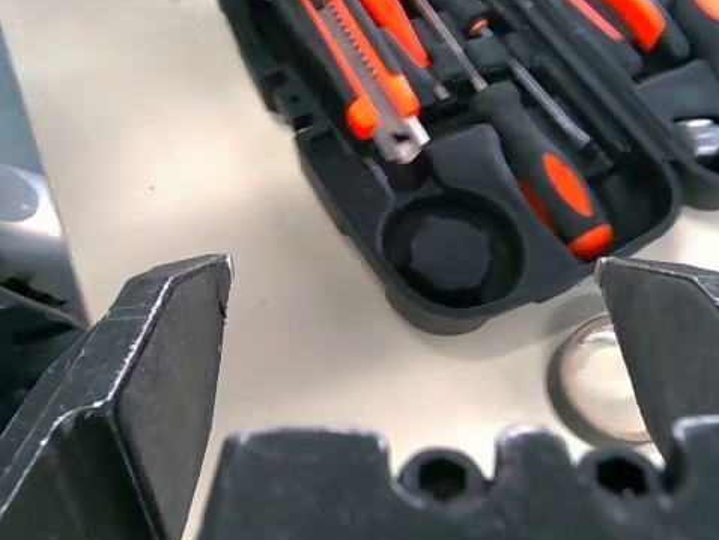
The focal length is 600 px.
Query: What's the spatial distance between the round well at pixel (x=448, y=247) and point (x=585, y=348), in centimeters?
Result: about 6.3 cm
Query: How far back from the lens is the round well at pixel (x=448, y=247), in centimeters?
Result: about 23.2 cm
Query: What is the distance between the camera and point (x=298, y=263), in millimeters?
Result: about 234 mm
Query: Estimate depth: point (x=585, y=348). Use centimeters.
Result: about 21.3 cm
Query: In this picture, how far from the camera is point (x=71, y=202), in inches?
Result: about 9.8 in
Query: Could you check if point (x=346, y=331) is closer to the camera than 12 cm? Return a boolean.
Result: false
